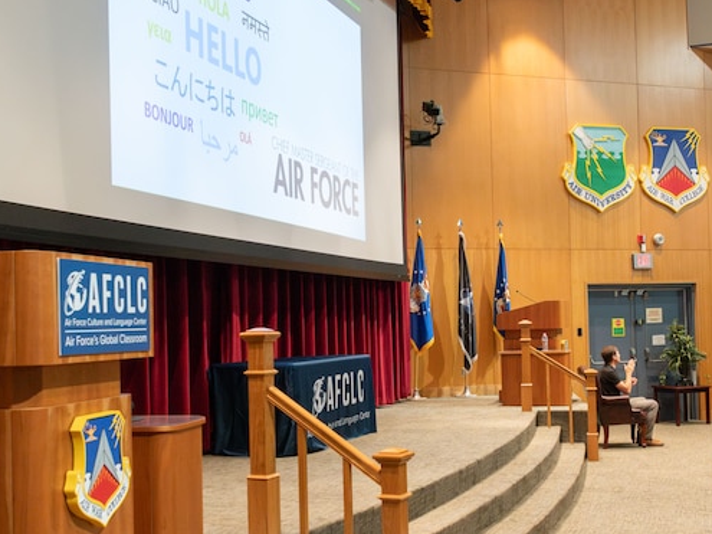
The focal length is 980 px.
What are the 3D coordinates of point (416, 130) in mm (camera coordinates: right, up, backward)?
(716, 1611, -11660)

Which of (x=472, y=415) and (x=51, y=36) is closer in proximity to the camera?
(x=51, y=36)

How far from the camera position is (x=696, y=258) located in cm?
1296

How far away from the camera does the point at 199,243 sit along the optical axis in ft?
18.5

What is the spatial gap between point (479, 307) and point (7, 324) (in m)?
10.2

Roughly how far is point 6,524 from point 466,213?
407 inches

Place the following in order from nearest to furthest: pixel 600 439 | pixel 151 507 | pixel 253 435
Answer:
pixel 151 507 → pixel 253 435 → pixel 600 439

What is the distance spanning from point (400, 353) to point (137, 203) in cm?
604

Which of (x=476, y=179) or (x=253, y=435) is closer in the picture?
(x=253, y=435)

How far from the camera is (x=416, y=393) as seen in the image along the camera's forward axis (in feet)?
37.2

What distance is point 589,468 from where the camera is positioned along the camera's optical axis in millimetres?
8844

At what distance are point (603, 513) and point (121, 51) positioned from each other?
4.46 metres

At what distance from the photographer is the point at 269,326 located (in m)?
7.67

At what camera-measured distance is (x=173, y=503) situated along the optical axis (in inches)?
111

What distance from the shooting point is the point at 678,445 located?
10434 millimetres

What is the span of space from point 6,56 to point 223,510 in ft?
7.09

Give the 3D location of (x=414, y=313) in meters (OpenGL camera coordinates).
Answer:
(0.67, -0.53, -11.14)

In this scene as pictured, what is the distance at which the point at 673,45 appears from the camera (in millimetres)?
13033

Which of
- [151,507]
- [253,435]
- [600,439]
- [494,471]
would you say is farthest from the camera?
[600,439]

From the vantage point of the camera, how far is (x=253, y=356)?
3875 millimetres

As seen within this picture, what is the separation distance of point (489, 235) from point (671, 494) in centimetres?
526

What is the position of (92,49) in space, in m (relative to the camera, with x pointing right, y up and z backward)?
(-1.27, 1.04, -4.75)

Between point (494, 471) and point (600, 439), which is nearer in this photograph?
point (494, 471)
